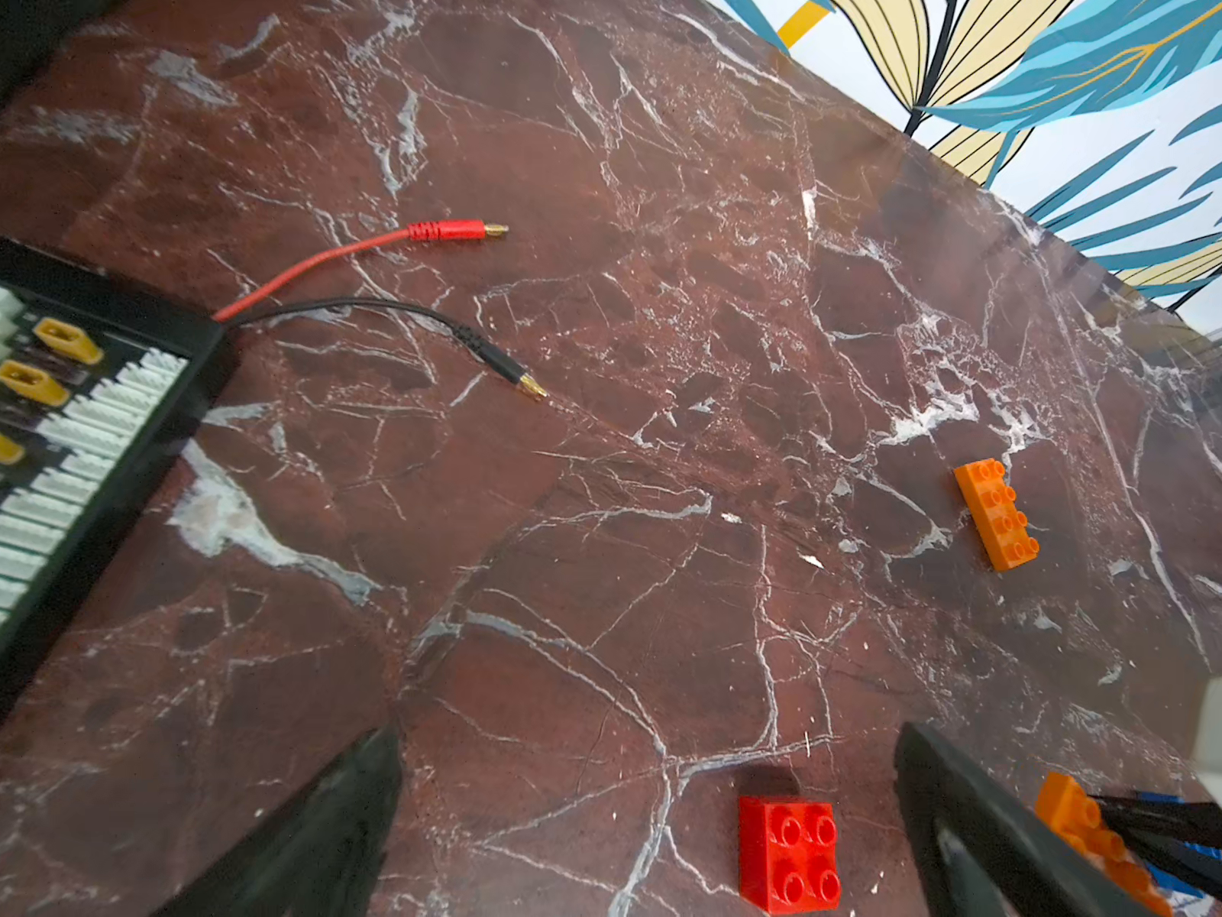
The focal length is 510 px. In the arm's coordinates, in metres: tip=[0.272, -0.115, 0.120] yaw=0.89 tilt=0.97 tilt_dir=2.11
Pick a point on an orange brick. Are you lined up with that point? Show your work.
Orange brick: pixel (990, 494)
Spot straight below the gripper: (511, 725)
Error right in the image ~ 0.281 m
Error up in the image ~ 0.116 m
Image right, in the arm's axes = (cos(yaw), sin(yaw)) = (cos(0.89), sin(0.89)) = (0.629, 0.777)
Image up, in the arm's axes = (-sin(yaw), cos(yaw)) = (-0.777, 0.629)
Move = error right * image right + error up * image up = 0.281 * (0.629, 0.777) + 0.116 * (-0.777, 0.629) = (0.087, 0.291) m
Goal = tip + move = (0.272, -0.115) + (0.087, 0.291) = (0.359, 0.176) m
Distance to move = sqrt(0.087**2 + 0.291**2) = 0.304 m
Lined up (within 0.02 m)? 0.304 >= 0.02, so no
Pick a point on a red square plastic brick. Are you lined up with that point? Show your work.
Red square plastic brick: pixel (787, 829)
Spot straight below the gripper: (511, 725)
Error right in the image ~ 0.101 m
Error up in the image ~ -0.034 m
Image right, in the arm's axes = (cos(yaw), sin(yaw)) = (cos(0.89), sin(0.89)) = (0.629, 0.777)
Image up, in the arm's axes = (-sin(yaw), cos(yaw)) = (-0.777, 0.629)
Move = error right * image right + error up * image up = 0.101 * (0.629, 0.777) + (-0.034) * (-0.777, 0.629) = (0.090, 0.057) m
Goal = tip + move = (0.272, -0.115) + (0.090, 0.057) = (0.362, -0.058) m
Distance to move = sqrt(0.090**2 + 0.057**2) = 0.107 m
Lined up (within 0.02 m)? 0.107 >= 0.02, so no
